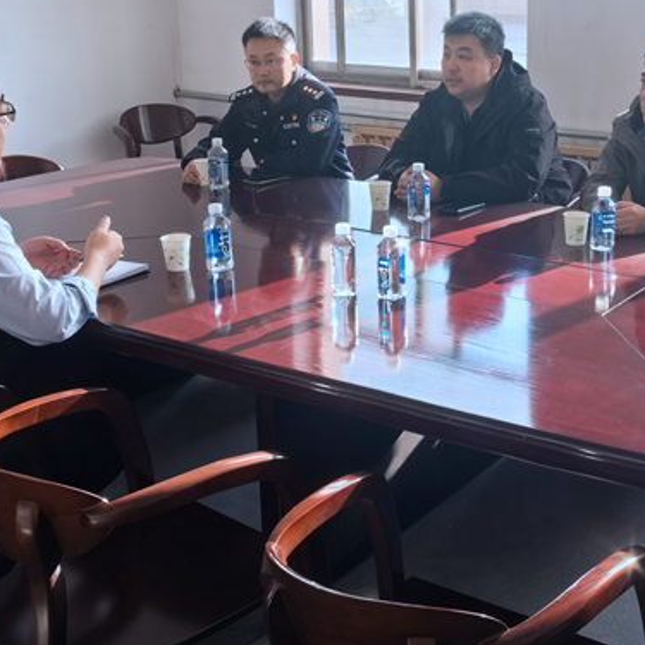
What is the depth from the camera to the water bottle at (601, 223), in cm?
282.2
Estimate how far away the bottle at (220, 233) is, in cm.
259.7
